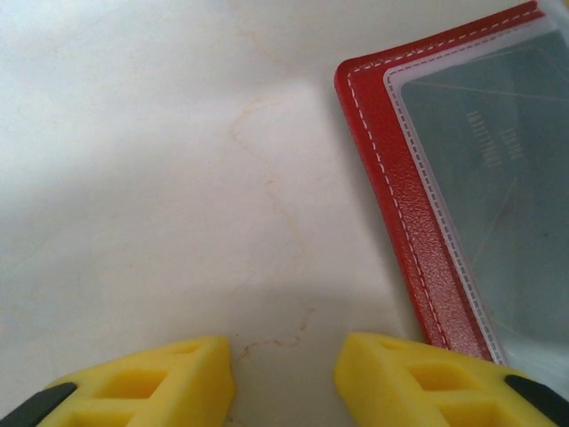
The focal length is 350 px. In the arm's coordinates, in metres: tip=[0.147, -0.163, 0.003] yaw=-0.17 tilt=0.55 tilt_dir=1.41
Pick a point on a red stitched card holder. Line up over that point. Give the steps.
Red stitched card holder: at (447, 304)
Where the gripper would land: (290, 343)
Gap right in the picture ≈ 0.039 m
Gap up in the picture ≈ 0.011 m
Picture right, in the arm's axes = (cos(yaw), sin(yaw)) = (cos(-0.17), sin(-0.17)) = (0.986, -0.169)
Picture up, in the arm's axes = (-sin(yaw), cos(yaw)) = (0.169, 0.986)
Move = gap right × picture right + gap up × picture up = 0.039 × (0.986, -0.169) + 0.011 × (0.169, 0.986) = (0.040, 0.004) m
New position = tip + move = (0.147, -0.163) + (0.040, 0.004) = (0.187, -0.159) m
Distance to move = √(0.040² + 0.004²) = 0.040 m
Lined up before the move (within 0.02 m)? 0.040 ≥ 0.02, so no
